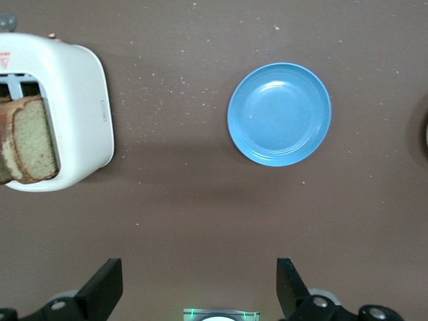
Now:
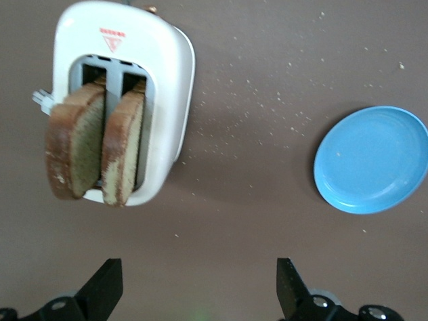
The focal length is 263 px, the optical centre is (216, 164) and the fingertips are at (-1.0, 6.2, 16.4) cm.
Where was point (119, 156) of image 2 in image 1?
[8, 136]
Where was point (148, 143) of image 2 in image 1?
[55, 133]
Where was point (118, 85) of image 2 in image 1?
[19, 94]
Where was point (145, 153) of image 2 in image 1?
[55, 141]
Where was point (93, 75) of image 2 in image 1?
[4, 92]
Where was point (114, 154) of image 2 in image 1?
[3, 135]
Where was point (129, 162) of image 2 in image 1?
[34, 146]
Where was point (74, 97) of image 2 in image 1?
out of view
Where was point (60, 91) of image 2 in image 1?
out of view
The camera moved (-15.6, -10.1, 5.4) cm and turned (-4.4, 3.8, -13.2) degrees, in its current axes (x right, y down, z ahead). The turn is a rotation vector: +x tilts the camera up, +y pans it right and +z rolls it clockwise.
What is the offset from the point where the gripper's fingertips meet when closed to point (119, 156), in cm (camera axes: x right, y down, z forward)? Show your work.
Same point in image 1: (8, 136)
Lens distortion: small
Without the rotation = (8, 136) rotated by (4.4, -3.8, 13.2) degrees = (-11, 61)
Disparity in x = -11 - 119 = -130 px
Pixels from centre = -11 - 216 = -227 px
Depth = (focal length * move right - pixels from centre * move ahead) / disparity = (263 * (-15.6) - (-227) * 5.4) / (-130) = (-4102.8 - (-1225.8)) / (-130) = -2877 / (-130) = 22.1 cm
Right of the camera = (x - centre x) * depth / focal length = (119 - 216) * 22.1 / 263 = -8.2 cm
Down from the camera = (y - centre y) * depth / focal length = (156 - 164) * 22.1 / 263 = -0.7 cm
Offset = (right, down, depth) - fingertips = (-8.2, -0.7, 22.1) - (-1.0, 6.2, 16.4) = (-7.2, -6.9, 5.7) cm
Would closing now pinch that exact spot? no
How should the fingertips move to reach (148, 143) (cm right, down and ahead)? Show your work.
Same point in image 1: (55, 133)
Lens distortion: small
Without the rotation = (55, 133) rotated by (4.4, -3.8, 13.2) degrees = (42, 70)
Disparity in x = 42 - 148 = -106 px
Pixels from centre = 42 - 216 = -174 px
Depth = (focal length * move right - pixels from centre * move ahead) / disparity = (263 * (-15.6) - (-174) * 5.4) / (-106) = (-4102.8 - (-939.6)) / (-106) = -3163.2 / (-106) = 29.8 cm
Right of the camera = (x - centre x) * depth / focal length = (148 - 216) * 29.8 / 263 = -7.7 cm
Down from the camera = (y - centre y) * depth / focal length = (143 - 164) * 29.8 / 263 = -2.4 cm
Offset = (right, down, depth) - fingertips = (-7.7, -2.4, 29.8) - (-1.0, 6.2, 16.4) = (-6.7, -8.6, 13.4) cm
Would closing now pinch that exact spot? no
